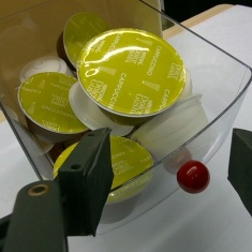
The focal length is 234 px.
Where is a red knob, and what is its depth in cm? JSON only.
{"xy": [193, 176], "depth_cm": 11.5}
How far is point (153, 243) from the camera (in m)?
0.213
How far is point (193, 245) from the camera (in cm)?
20.6
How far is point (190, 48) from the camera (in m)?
0.162
